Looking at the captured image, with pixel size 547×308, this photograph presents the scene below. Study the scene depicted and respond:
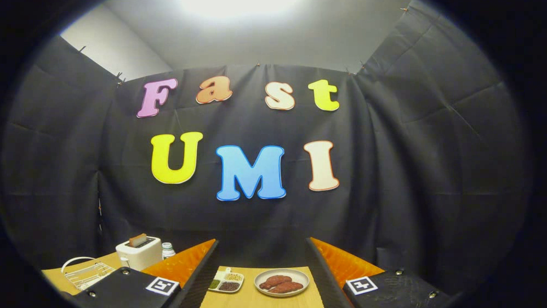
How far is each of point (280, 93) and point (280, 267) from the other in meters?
1.12

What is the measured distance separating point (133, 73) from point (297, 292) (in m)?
2.16

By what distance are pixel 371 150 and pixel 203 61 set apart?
216.4cm

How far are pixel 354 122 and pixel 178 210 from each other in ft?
3.65

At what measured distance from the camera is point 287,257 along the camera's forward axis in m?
0.77

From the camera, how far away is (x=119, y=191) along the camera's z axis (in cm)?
73.3

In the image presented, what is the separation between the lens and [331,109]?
102.7 cm

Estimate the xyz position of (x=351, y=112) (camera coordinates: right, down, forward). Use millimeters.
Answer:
(467, -294, 993)

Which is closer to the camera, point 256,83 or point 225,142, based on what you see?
point 225,142

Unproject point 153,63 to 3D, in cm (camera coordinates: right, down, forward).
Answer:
(-135.4, -127.2, 148.0)

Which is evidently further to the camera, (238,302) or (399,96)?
(399,96)

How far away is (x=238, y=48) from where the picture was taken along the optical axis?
5.604 ft

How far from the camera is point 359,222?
0.81 metres

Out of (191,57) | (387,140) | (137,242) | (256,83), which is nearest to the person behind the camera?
(137,242)

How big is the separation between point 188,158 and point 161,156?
0.17m

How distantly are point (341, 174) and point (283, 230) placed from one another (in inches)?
17.61

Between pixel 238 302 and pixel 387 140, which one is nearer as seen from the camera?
pixel 238 302

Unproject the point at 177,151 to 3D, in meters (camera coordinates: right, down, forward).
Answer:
(-0.503, -0.024, 0.856)

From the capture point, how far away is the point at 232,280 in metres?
0.50

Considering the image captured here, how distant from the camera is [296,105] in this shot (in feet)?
3.32

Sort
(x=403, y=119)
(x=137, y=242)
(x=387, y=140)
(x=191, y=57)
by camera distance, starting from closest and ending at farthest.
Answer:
(x=137, y=242)
(x=403, y=119)
(x=387, y=140)
(x=191, y=57)

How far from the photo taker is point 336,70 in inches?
45.14

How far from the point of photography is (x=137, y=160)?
0.80m
